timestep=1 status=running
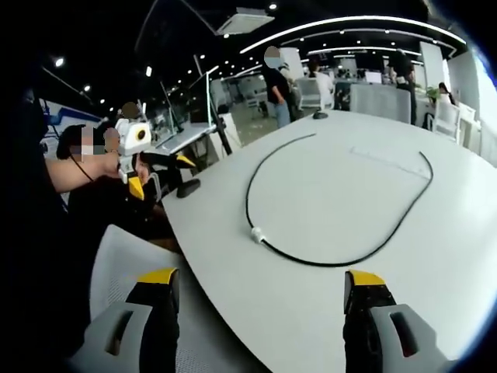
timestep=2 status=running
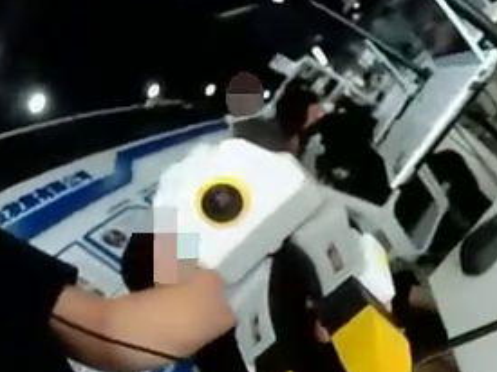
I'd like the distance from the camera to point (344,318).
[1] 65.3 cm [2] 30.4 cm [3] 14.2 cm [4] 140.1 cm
[3] 14.2 cm
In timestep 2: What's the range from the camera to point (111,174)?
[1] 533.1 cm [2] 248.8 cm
[2] 248.8 cm
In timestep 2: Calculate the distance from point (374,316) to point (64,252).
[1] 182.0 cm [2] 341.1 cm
[1] 182.0 cm
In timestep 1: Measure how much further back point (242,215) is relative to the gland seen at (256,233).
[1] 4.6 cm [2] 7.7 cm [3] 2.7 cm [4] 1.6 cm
[2] 7.7 cm
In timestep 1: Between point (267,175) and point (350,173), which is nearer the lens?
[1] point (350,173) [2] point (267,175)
[1] point (350,173)
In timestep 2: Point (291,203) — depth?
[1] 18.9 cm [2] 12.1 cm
[1] 18.9 cm
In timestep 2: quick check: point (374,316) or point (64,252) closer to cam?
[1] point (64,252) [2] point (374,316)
[2] point (374,316)
